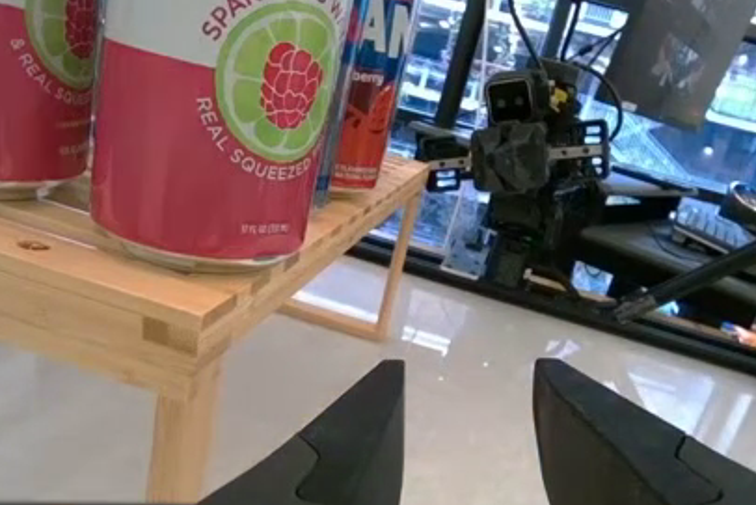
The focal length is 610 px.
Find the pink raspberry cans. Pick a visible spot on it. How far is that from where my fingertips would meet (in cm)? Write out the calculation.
Where the fingertips would meet: pixel (467, 384), depth ≈ 11.0 cm
Pink raspberry cans: pixel (237, 95), depth ≈ 15.2 cm
Forward = object depth - fingertip depth = 15.2 - 11.0 = 4.2 cm
Right of the fingertips ≈ -5.4 cm
Down from the fingertips ≈ -6.5 cm
Straight-line distance = sqrt(forward^2 + right^2 + down^2) = sqrt(4.2^2 + (-5.4)^2 + (-6.5)^2) = 9.4 cm
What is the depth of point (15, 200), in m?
0.191
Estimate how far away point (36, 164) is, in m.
0.182
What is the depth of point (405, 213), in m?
0.530
